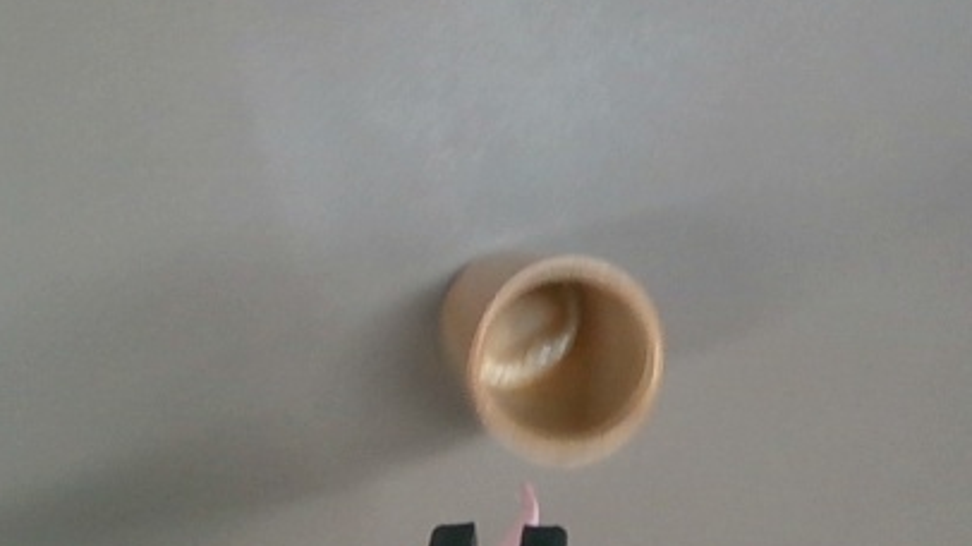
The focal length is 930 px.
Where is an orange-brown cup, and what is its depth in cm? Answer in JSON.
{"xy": [556, 341], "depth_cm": 49.1}
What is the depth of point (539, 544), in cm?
15.0
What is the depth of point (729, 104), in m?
0.520
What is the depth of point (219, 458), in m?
0.469
